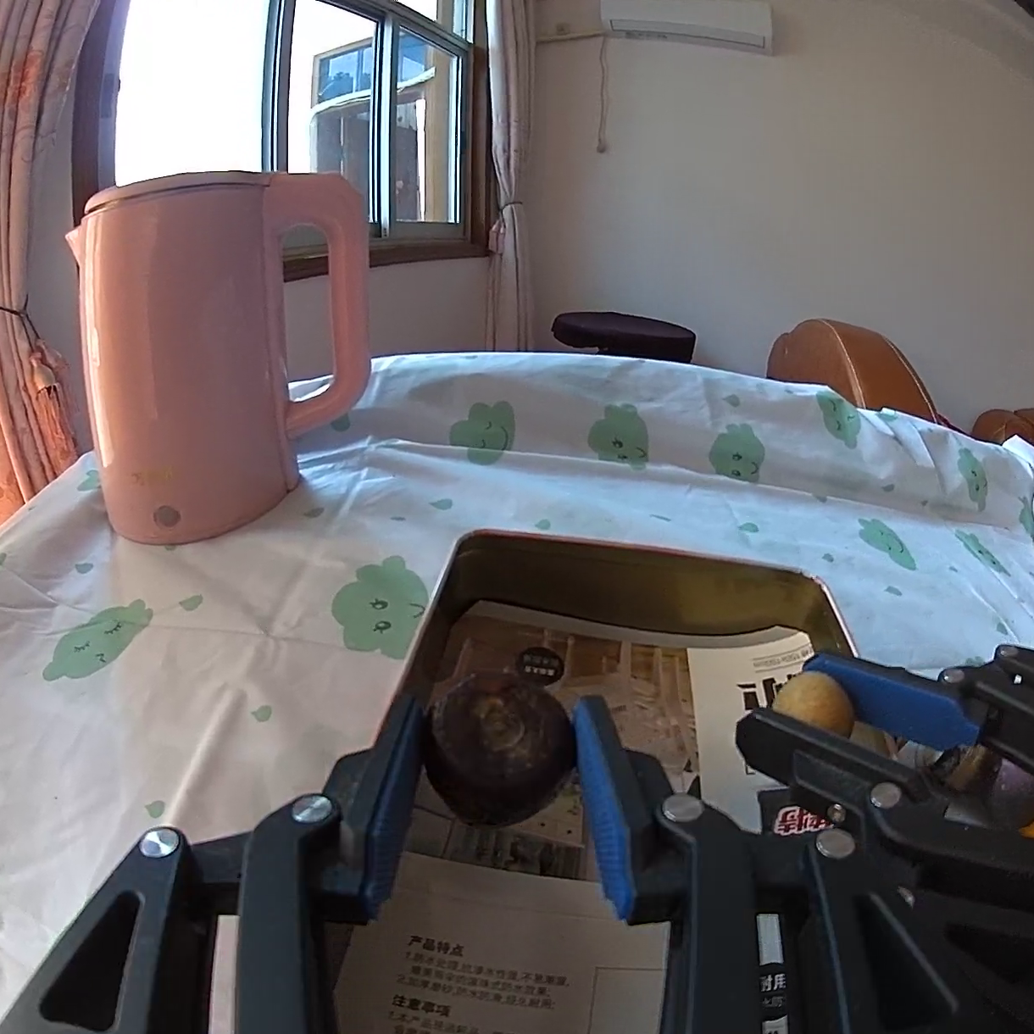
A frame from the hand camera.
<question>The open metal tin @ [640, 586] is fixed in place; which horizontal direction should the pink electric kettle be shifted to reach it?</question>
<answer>right</answer>
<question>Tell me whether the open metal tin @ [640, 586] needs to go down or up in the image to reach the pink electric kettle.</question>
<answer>up</answer>
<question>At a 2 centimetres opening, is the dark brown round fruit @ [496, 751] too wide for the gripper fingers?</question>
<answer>yes</answer>
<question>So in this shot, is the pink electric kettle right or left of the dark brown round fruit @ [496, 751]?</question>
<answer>left</answer>
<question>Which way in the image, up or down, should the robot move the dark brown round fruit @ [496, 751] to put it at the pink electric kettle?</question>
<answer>up</answer>
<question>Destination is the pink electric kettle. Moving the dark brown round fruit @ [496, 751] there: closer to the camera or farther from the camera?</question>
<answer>farther</answer>
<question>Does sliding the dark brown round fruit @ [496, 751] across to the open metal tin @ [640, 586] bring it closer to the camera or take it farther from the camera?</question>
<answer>farther</answer>
